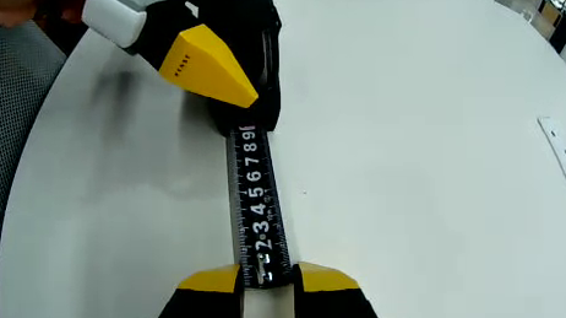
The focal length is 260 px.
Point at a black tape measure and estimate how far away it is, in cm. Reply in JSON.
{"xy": [256, 215], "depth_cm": 12.8}
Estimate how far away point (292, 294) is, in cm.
11.7
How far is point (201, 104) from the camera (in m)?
0.191
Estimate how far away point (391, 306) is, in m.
0.110
